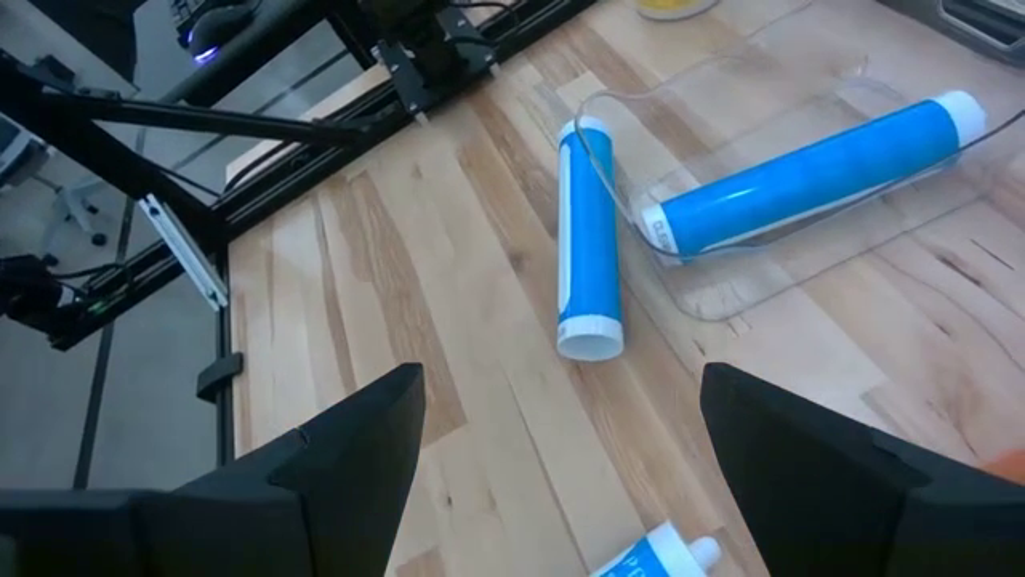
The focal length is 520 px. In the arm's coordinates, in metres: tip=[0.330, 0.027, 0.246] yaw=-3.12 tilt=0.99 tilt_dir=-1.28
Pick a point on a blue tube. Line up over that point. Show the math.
Blue tube: pixel (809, 181)
Going straight down, the gripper lands at: (693, 539)
Gap right in the picture: about 0.120 m
Gap up in the picture: about 0.211 m
Picture right, in the arm's axes = (cos(yaw), sin(yaw)) = (cos(-3.12), sin(-3.12)) = (-1.000, -0.022)
Picture up, in the arm's axes = (-sin(yaw), cos(yaw)) = (0.022, -1.000)
Move = gap right * picture right + gap up * picture up = 0.120 * (-1.000, -0.022) + 0.211 * (0.022, -1.000) = (-0.115, -0.214) m
Target = tip + move = (0.330, 0.027) + (-0.115, -0.214) = (0.215, -0.187) m
Distance to move = sqrt((-0.115)^2 + (-0.214)^2) = 0.243 m
Lined up to begin with (within 0.02 m)? 0.243 >= 0.02, so no
